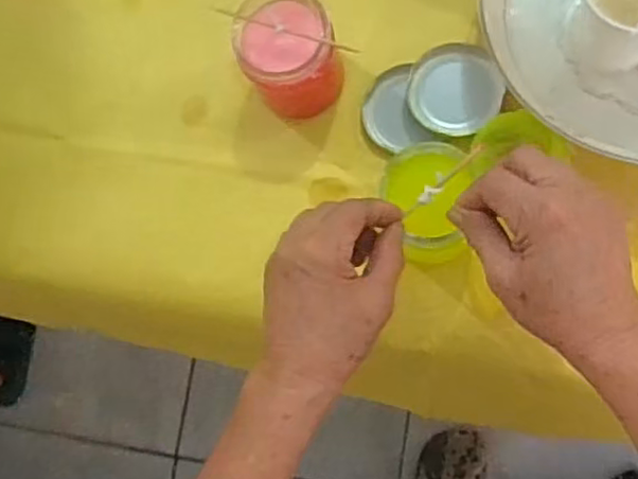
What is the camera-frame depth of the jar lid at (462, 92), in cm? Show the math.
Edges: (407, 92), (505, 92)
Real span across the view ≈ 7.2 cm
Span in pixels = 505 - 407 = 98 px
Focal length ≈ 700 px
Distance from the camera = focal length * real span / span in pixels = 700 * 7.2 / 98 = 51.4 cm
